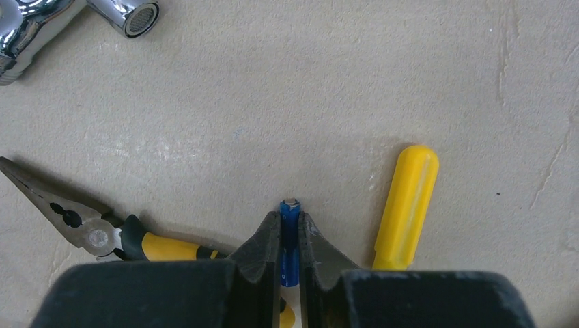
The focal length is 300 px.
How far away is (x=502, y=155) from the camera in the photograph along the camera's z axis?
0.497 feet

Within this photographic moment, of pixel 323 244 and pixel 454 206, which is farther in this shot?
pixel 454 206

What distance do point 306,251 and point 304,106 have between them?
0.077 m

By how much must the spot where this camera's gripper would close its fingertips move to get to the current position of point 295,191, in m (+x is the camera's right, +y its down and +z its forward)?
(0.002, -0.014, 0.003)

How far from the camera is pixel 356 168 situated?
5.92 inches

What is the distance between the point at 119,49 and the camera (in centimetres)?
14.0

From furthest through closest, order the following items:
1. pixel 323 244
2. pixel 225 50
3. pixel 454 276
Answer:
pixel 225 50
pixel 323 244
pixel 454 276

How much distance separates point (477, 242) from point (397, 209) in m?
0.056

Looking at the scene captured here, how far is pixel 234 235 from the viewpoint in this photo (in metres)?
0.154

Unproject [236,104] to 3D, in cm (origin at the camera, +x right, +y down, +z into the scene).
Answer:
(-2.9, -3.1, 14.5)

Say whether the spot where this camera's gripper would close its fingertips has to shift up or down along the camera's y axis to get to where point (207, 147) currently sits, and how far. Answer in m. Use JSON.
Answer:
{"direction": "up", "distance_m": 0.036}

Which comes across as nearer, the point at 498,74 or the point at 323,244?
the point at 323,244

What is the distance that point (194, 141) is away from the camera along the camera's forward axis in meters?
0.147

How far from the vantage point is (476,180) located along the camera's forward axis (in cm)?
15.3

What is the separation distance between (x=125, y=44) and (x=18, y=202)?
0.098 meters

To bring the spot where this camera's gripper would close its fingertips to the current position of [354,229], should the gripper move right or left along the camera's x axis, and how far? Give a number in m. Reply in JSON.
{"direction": "right", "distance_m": 0.033}

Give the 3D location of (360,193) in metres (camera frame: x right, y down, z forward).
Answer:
(0.033, 0.013, 0.152)

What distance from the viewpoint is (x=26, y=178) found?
0.458 feet

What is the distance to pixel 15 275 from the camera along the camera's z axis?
6.10 inches

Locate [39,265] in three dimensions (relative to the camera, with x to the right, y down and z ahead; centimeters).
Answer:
(-13.5, 5.1, 15.4)

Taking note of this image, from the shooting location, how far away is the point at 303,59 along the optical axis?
143mm

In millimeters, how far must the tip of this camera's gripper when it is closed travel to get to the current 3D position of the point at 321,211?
17

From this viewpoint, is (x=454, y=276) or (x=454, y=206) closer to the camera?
(x=454, y=276)

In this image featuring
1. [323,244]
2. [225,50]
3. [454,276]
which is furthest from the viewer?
[225,50]

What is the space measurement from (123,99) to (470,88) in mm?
171

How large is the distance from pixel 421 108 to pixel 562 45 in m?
0.075

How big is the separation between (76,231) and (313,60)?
0.140 meters
